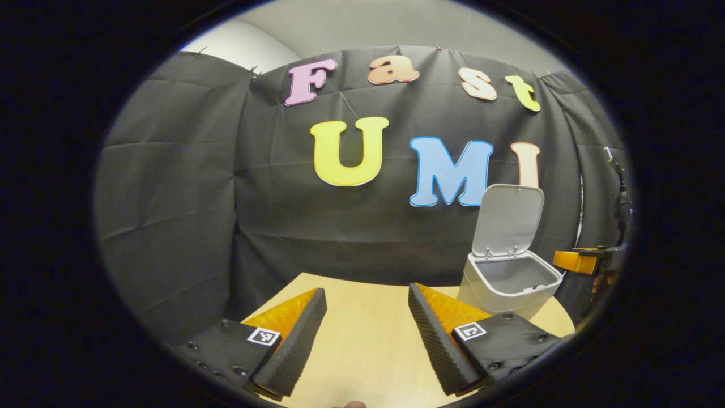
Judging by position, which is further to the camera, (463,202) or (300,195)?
(300,195)

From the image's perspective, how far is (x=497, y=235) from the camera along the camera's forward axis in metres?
0.378

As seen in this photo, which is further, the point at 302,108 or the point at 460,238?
the point at 302,108

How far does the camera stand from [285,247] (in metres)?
0.873

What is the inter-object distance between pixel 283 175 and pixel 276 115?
431 millimetres

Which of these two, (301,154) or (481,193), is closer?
(481,193)

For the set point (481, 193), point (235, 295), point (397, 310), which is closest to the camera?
point (397, 310)

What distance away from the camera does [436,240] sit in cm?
73.0

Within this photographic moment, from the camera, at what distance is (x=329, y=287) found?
27.46 inches

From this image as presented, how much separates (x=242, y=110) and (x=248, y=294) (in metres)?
1.357

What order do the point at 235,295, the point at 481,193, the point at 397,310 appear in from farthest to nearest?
the point at 235,295, the point at 481,193, the point at 397,310

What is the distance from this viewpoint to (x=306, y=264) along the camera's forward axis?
2.821ft

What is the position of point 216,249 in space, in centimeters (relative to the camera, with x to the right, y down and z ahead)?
(-76.9, 25.0, 71.1)

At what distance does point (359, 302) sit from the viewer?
59.4cm

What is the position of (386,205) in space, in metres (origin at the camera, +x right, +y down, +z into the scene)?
(0.105, -0.010, 0.767)

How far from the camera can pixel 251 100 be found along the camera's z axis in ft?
2.653

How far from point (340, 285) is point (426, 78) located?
123.8 centimetres

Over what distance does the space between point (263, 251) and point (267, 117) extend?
0.890m

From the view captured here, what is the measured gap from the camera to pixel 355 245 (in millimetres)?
803

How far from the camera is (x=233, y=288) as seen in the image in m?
0.776

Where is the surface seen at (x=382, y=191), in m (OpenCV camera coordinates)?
(0.088, -0.078, 0.767)

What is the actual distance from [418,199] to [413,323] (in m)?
0.543

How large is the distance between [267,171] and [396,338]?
0.988 meters
